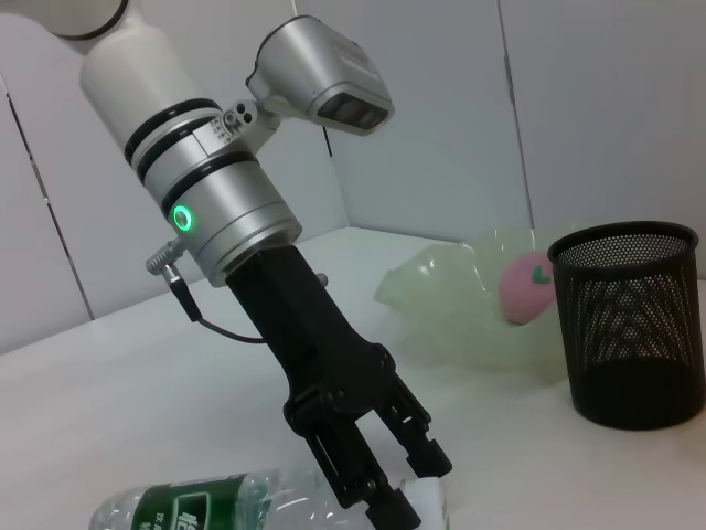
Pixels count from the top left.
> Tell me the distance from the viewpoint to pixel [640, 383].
0.392 m
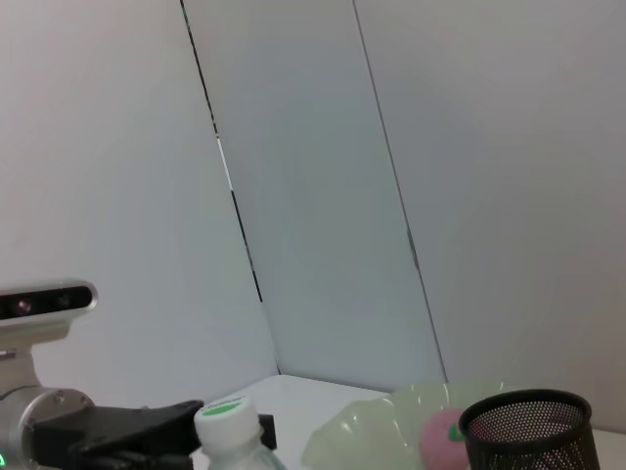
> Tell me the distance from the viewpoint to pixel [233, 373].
1.018 m
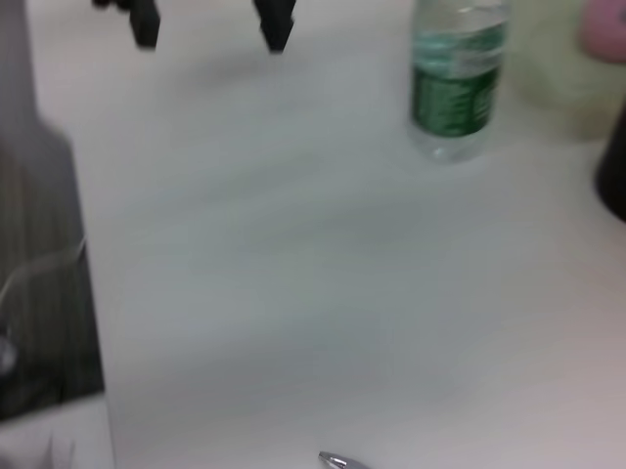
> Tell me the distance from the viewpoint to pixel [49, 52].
0.550 m
